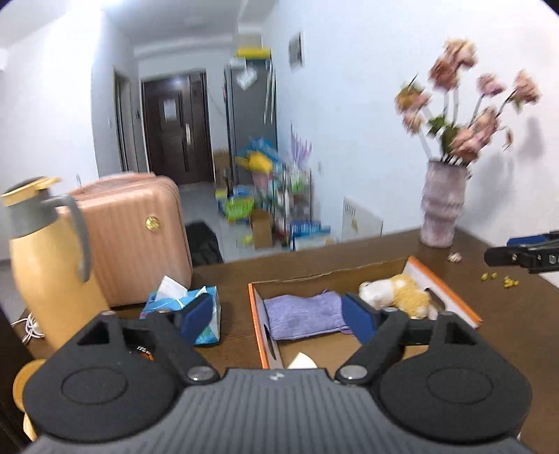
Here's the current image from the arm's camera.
1. Where in the image do you see a white scrap, and how far from the camera (in cm)? Not visible? Then just say 'skip'.
(x=302, y=361), 34 centimetres
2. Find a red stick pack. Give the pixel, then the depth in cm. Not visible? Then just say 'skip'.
skip
3. Can you see whether the spot at pixel (x=217, y=81) or the spot at pixel (x=441, y=277) is farther from the camera?
The spot at pixel (x=217, y=81) sits farther back.
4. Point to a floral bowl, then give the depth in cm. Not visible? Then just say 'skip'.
skip
